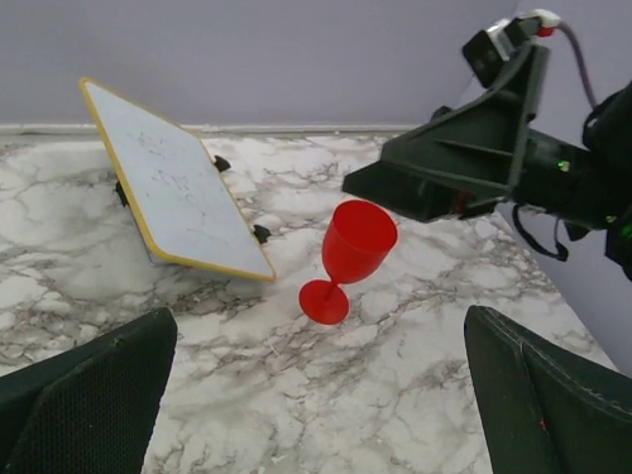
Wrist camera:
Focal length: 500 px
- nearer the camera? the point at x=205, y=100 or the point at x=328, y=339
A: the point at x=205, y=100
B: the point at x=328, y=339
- B: the point at x=328, y=339
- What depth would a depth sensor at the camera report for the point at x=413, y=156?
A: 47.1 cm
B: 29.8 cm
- B: 29.8 cm
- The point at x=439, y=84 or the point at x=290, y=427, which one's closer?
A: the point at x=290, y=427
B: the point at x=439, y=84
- A: the point at x=290, y=427
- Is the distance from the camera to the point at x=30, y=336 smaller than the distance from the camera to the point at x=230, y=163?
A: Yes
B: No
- A: Yes
